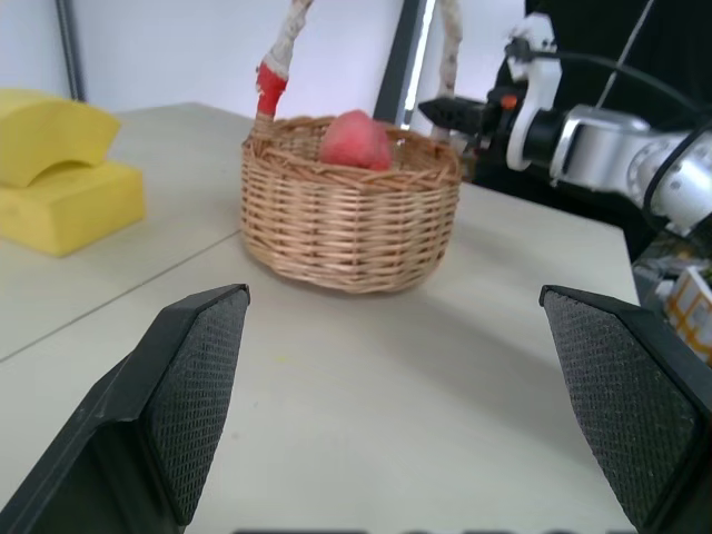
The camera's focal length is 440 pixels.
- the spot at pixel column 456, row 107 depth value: 393mm.
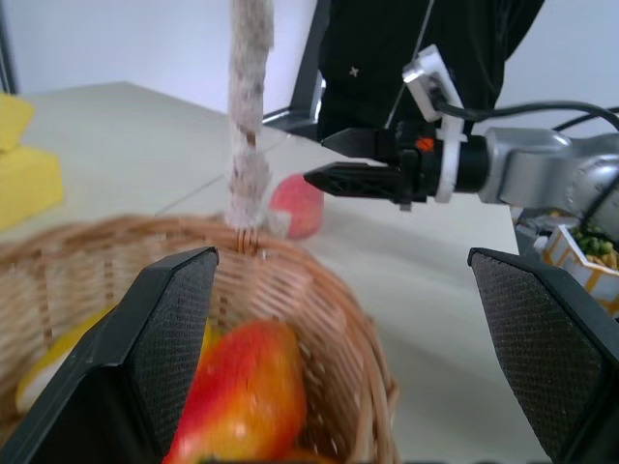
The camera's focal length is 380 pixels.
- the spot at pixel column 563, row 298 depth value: 68mm.
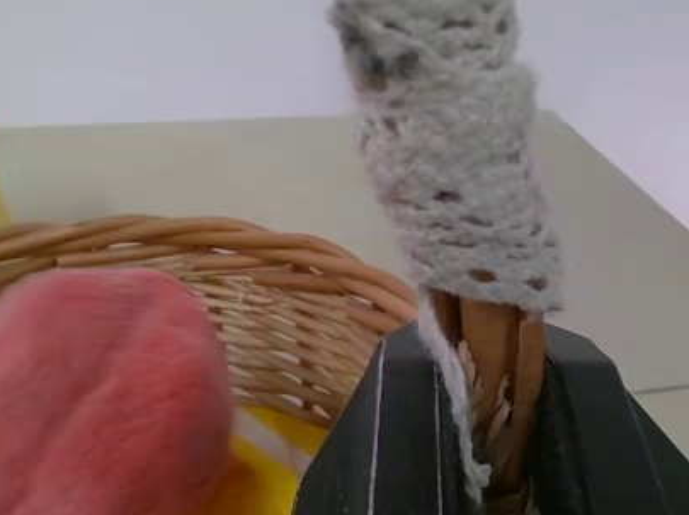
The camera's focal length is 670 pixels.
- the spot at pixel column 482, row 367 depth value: 65mm.
